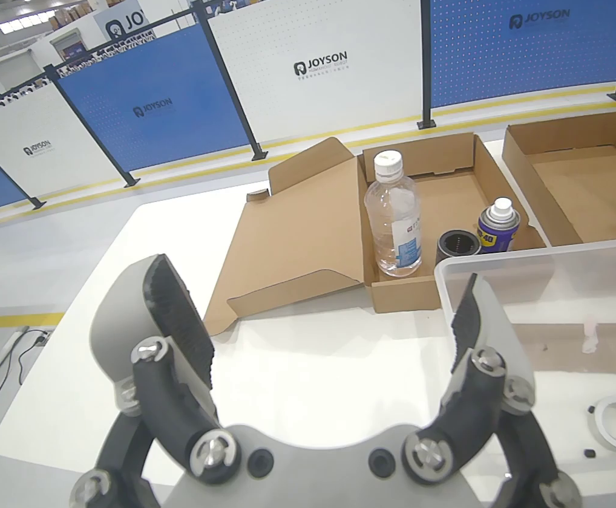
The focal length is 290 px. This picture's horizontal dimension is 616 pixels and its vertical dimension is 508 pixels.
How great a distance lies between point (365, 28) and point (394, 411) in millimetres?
2413

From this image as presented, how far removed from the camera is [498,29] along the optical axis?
182.7 centimetres

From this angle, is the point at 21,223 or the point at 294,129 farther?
the point at 21,223

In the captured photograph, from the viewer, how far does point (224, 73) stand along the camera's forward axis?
228.2cm

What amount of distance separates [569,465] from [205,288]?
52.9 centimetres

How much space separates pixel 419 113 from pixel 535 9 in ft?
3.164

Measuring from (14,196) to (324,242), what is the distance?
16.207 ft

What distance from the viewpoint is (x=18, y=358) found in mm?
1764

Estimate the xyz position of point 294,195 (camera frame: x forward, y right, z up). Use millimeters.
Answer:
(590, -26, 119)

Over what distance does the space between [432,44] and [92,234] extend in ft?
10.424

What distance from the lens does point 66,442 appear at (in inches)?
15.44

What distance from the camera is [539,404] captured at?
0.273 meters

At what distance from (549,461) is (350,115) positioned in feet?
8.800

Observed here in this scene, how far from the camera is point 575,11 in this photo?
1647mm

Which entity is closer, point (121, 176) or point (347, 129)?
point (347, 129)

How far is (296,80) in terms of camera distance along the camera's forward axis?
2261mm

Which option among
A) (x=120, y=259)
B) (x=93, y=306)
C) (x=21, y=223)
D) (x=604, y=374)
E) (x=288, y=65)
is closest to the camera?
(x=604, y=374)

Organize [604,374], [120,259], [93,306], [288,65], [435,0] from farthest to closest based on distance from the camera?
[288,65], [435,0], [120,259], [93,306], [604,374]

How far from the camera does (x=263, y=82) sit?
7.551 ft

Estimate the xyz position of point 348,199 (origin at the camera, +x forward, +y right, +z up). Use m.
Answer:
(0.479, 0.068, 0.089)

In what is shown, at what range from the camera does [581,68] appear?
1885mm

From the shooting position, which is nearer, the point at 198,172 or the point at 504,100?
the point at 504,100

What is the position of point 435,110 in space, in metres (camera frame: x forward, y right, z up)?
(2.321, 1.048, 1.181)
